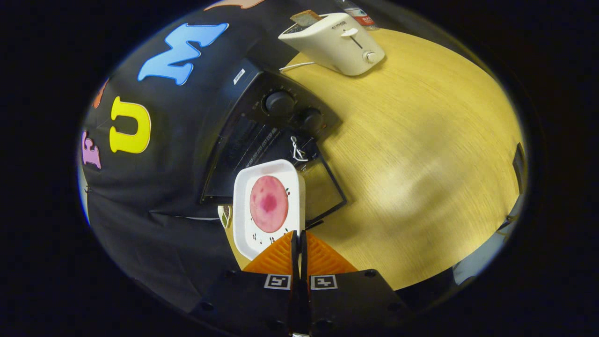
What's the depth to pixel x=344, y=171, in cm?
Roughly 26.0 cm.
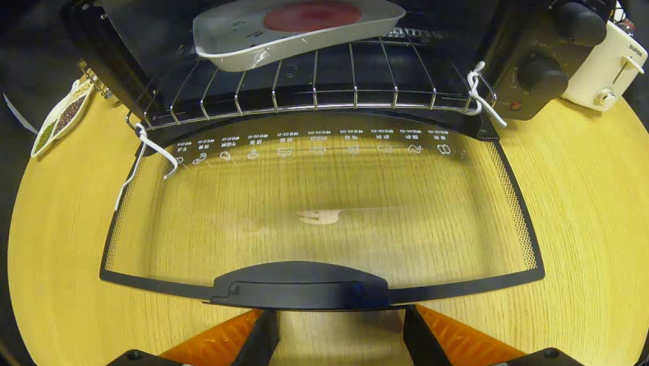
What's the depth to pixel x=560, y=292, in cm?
Roughly 11.3 cm.
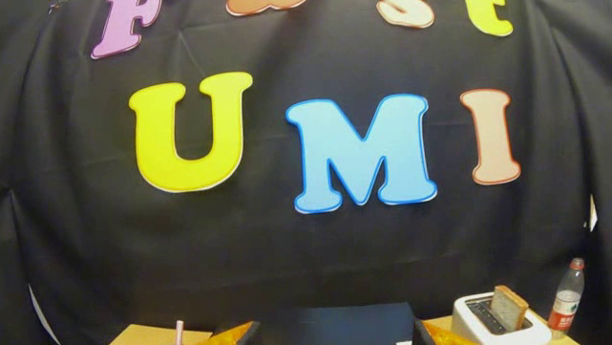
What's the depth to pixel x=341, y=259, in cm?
Roughly 67.5 cm.
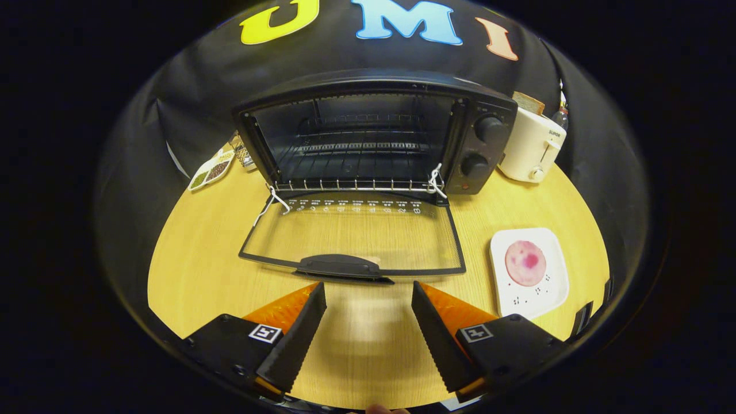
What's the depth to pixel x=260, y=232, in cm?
Roughly 23.2 cm.
